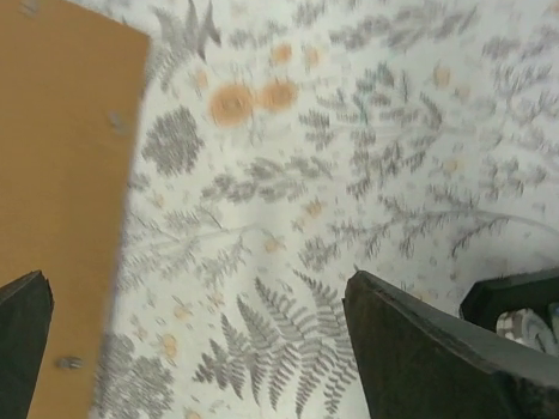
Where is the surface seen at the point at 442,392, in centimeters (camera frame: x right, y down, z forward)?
(2.8, 3.2, 9.4)

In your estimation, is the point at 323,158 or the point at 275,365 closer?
the point at 275,365

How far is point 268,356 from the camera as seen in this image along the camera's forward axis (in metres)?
0.369

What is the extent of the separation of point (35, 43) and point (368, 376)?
403 millimetres

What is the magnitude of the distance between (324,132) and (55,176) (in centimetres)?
21.5

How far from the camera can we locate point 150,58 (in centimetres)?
47.5

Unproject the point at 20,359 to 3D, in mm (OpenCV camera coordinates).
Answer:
(-62, 36, 116)

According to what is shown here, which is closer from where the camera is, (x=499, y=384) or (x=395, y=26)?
(x=499, y=384)

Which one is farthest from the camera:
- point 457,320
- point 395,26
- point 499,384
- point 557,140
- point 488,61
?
point 395,26

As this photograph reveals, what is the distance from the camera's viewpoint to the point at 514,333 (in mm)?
279

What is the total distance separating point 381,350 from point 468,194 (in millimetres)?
265

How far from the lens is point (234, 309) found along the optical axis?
15.16 inches

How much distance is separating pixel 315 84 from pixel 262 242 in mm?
132

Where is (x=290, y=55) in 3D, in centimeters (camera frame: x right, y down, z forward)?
(0.7, -12.6, 43.3)

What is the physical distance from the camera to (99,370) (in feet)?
1.312

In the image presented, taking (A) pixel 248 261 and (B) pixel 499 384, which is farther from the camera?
(A) pixel 248 261

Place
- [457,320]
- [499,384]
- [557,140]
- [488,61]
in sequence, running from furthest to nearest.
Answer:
[488,61] > [557,140] > [457,320] > [499,384]

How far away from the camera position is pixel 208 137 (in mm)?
432

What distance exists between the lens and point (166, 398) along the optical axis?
379 millimetres

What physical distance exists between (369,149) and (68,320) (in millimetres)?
260

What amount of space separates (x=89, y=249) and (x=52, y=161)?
3.06 inches

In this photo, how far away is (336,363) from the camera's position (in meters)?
0.356

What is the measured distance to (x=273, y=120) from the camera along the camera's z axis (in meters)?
0.420
